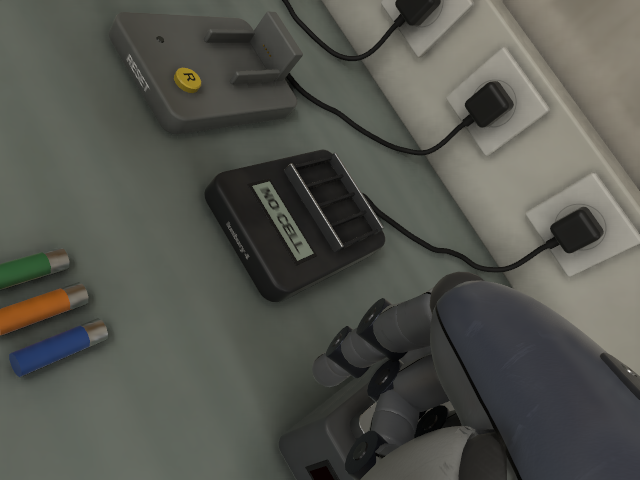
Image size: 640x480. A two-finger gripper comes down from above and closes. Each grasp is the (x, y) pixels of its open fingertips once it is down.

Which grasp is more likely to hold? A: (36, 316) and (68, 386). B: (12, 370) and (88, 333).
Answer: A

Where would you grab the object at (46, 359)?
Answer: [[44, 320], [73, 377]]

